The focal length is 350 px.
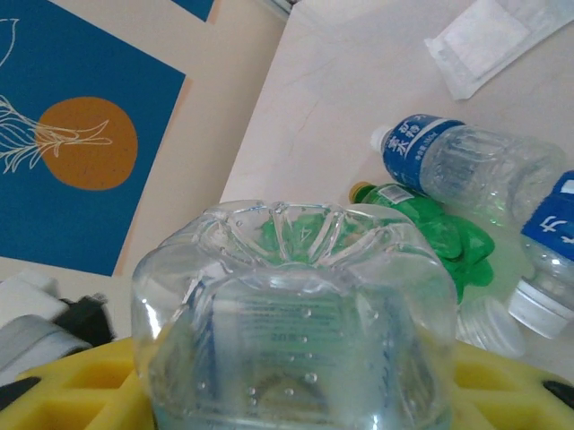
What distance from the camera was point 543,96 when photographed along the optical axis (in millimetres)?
269

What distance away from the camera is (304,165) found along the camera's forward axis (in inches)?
19.54

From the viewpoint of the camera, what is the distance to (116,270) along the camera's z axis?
66.0 centimetres

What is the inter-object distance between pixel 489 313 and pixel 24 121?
0.661m

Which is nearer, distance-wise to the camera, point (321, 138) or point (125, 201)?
point (321, 138)

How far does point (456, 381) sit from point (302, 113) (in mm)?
507

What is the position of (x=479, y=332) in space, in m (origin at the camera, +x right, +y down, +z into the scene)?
(0.119, 0.072, 0.214)

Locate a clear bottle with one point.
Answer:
[296,314]

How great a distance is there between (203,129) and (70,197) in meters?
0.269

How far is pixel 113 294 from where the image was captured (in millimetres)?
665

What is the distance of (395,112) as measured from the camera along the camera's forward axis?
15.26 inches

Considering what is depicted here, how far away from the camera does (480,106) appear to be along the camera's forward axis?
0.308 meters

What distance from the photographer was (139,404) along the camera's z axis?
59 millimetres

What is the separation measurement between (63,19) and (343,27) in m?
0.438

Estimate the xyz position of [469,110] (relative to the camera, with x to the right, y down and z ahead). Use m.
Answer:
(0.166, -0.094, 0.316)

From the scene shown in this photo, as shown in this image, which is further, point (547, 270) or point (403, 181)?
point (403, 181)

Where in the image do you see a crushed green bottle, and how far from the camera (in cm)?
(431, 232), 23.8 cm

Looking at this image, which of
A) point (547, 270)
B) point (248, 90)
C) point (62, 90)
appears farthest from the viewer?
point (248, 90)

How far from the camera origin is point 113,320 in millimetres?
674
